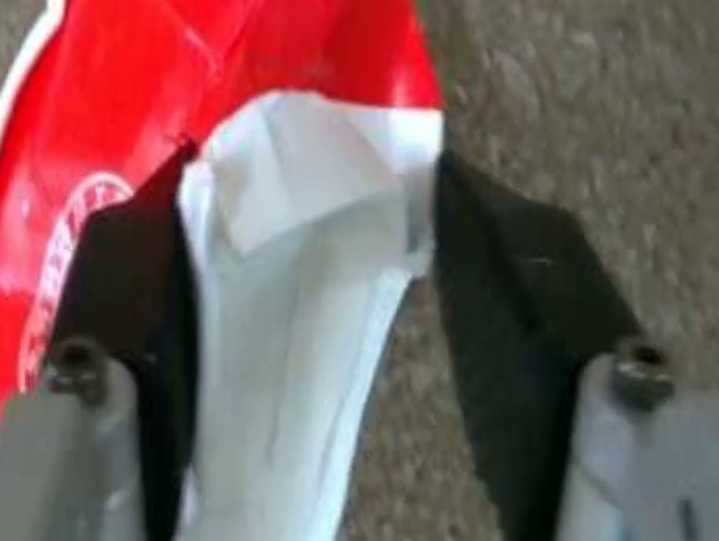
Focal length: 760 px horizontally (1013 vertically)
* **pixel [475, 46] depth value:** 14.9 cm
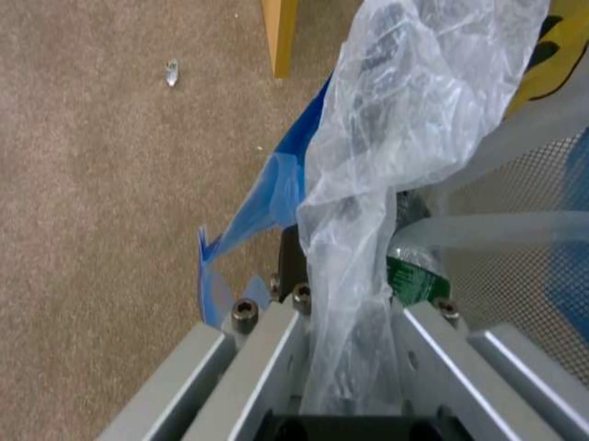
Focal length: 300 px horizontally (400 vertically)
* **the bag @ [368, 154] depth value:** 10.6 cm
